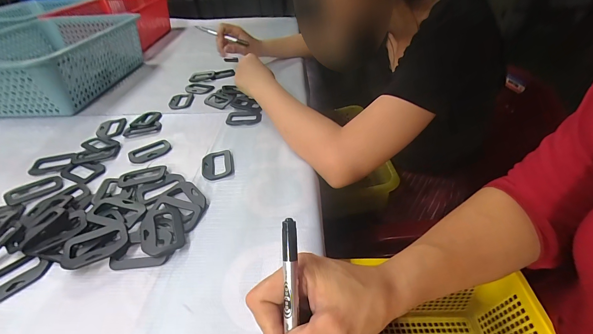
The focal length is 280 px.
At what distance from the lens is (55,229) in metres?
0.311

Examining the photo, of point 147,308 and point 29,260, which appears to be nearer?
point 147,308

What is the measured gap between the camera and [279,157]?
16.11 inches

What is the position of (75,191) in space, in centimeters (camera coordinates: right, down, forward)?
(-29.8, 3.3, 37.6)

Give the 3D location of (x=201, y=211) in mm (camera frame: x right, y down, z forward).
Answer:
(-114, 54, 334)

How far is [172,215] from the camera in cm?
32.4

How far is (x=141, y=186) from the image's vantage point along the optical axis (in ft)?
1.213

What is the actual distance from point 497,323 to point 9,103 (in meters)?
0.860

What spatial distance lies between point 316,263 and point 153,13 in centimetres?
116.6

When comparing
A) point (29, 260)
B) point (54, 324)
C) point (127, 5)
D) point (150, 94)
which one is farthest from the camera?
point (127, 5)

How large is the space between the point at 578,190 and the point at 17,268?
0.526 m

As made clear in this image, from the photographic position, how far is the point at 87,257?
0.278 m

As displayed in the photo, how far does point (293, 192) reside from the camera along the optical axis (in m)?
0.355

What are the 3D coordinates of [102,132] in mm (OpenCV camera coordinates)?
(-340, -61, 487)

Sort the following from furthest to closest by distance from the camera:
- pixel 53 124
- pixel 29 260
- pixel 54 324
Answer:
1. pixel 53 124
2. pixel 29 260
3. pixel 54 324

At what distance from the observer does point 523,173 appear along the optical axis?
277 millimetres

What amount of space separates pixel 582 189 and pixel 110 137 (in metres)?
0.606

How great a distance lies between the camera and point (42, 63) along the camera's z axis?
17.98 inches

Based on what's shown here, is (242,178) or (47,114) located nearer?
(242,178)

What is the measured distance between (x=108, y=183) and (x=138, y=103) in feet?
0.819

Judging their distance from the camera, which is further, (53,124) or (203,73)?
(203,73)

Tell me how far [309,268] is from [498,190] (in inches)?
8.97

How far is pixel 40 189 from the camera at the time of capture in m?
0.376
